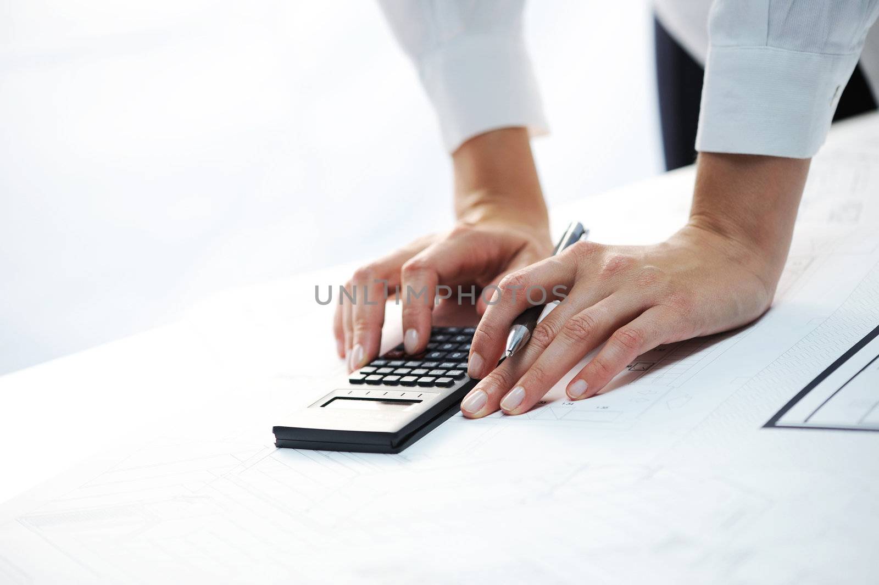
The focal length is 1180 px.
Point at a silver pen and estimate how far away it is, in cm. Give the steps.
Pixel: (534, 311)
Edge pixels: (499, 362), (578, 221)
Apparent size = √((578 - 499)² + (362 - 221)²) = 162 px
True size ≈ 8.7 cm
Depth = focal length × true size / apparent size = 1180 × 8.7 / 162 = 63.4 cm
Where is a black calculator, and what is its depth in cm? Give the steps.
Pixel: (387, 399)
Edge pixels: (279, 446), (466, 360)
Apparent size = √((466 - 279)² + (446 - 360)²) = 206 px
True size ≈ 10.5 cm
Depth = focal length × true size / apparent size = 1180 × 10.5 / 206 = 60.1 cm
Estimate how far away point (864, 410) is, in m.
0.525
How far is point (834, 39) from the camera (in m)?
0.667
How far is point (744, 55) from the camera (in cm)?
67.8
